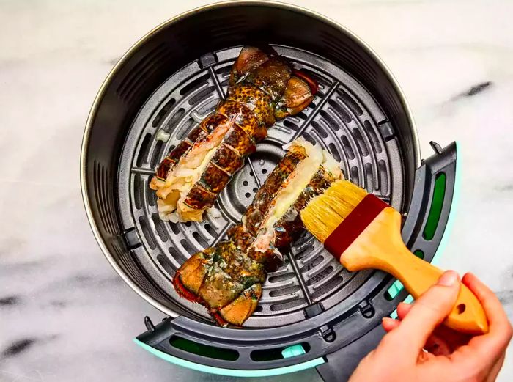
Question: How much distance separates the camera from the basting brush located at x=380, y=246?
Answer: 54.2 cm

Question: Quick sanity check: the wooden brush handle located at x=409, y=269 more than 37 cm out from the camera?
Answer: Yep

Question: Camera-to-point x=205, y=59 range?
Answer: 65.9 cm

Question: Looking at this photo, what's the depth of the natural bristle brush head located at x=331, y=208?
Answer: 59.1 cm

